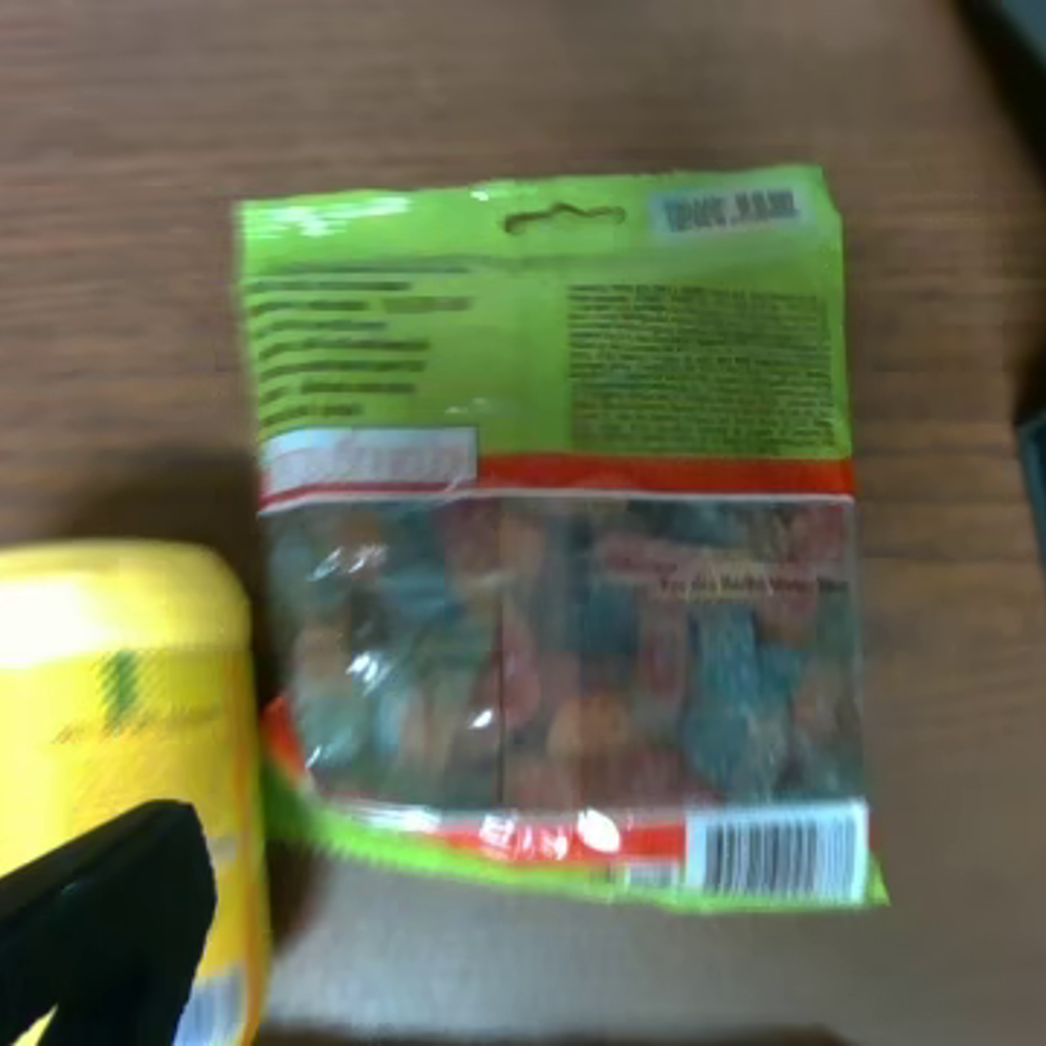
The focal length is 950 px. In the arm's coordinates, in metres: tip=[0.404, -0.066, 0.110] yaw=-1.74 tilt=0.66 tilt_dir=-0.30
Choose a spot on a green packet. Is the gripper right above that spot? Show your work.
Green packet: at (562, 724)
Going straight down, the gripper lands at: (582, 788)
Gap right in the image ≈ -0.004 m
Gap up in the image ≈ 0.011 m
Image right, in the arm's axes = (cos(yaw), sin(yaw)) = (cos(-1.74), sin(-1.74)) = (-0.168, -0.986)
Image up, in the arm's axes = (-sin(yaw), cos(yaw)) = (0.986, -0.168)
Move = gap right · image right + gap up · image up = -0.004 · (-0.168, -0.986) + 0.011 · (0.986, -0.168) = (0.012, 0.002) m
New position = tip + move = (0.404, -0.066) + (0.012, 0.002) = (0.416, -0.064) m
Distance to move = √(0.012² + 0.002²) = 0.012 m
Lined up (within 0.02 m)? 0.012 < 0.02, so yes
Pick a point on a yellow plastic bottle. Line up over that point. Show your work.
Yellow plastic bottle: at (71, 640)
Going straight down, the gripper lands at: (582, 788)
Gap right in the image ≈ -0.086 m
Gap up in the image ≈ 0.025 m
Image right, in the arm's axes = (cos(yaw), sin(yaw)) = (cos(-1.74), sin(-1.74)) = (-0.168, -0.986)
Image up, in the arm's axes = (-sin(yaw), cos(yaw)) = (0.986, -0.168)
Move = gap right · image right + gap up · image up = -0.086 · (-0.168, -0.986) + 0.025 · (0.986, -0.168) = (0.039, 0.081) m
New position = tip + move = (0.404, -0.066) + (0.039, 0.081) = (0.443, 0.015) m
Distance to move = √(0.039² + 0.081²) = 0.090 m
Lined up to begin with (within 0.02 m)? 0.090 ≥ 0.02, so no
